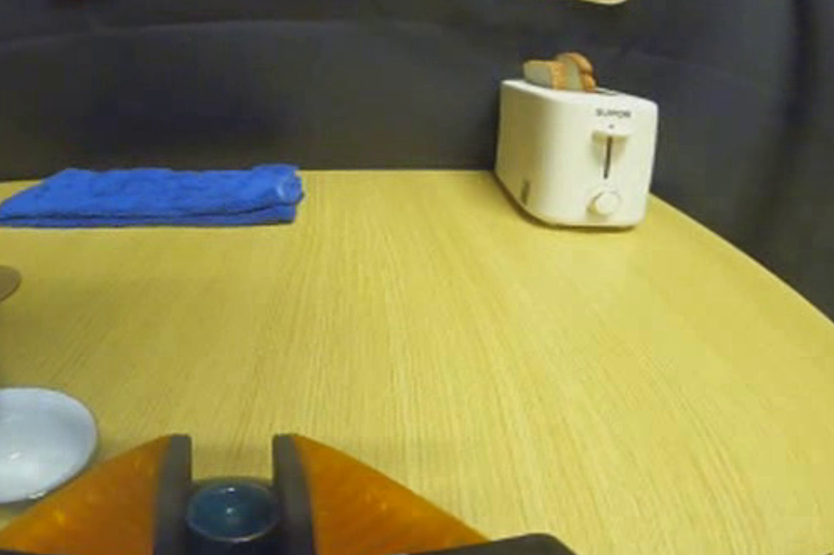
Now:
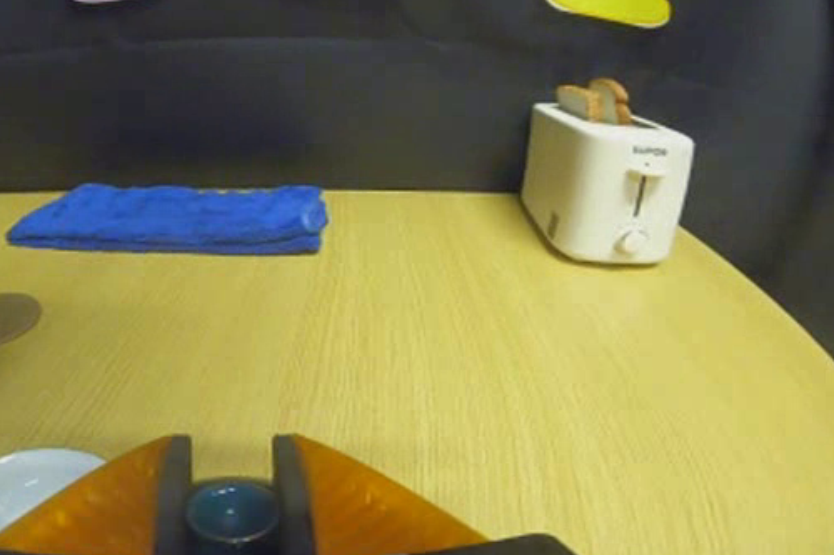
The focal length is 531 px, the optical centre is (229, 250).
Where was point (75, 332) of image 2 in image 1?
[60, 307]
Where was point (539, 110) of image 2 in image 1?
[507, 85]
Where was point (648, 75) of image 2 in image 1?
[613, 51]
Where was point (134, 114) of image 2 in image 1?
[112, 98]
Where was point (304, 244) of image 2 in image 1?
[279, 213]
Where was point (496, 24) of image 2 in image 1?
[460, 4]
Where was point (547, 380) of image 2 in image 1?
[522, 328]
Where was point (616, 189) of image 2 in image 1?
[583, 151]
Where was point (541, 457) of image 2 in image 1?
[519, 397]
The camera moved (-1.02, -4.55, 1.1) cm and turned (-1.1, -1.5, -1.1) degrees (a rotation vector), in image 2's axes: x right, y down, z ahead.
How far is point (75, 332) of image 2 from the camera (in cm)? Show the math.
In image 1: (60, 307)
Lens distortion: too large to triangulate
Depth ≈ 44.3 cm
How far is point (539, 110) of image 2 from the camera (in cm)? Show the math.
In image 1: (507, 85)
Lens distortion: too large to triangulate
Depth ≈ 55.2 cm
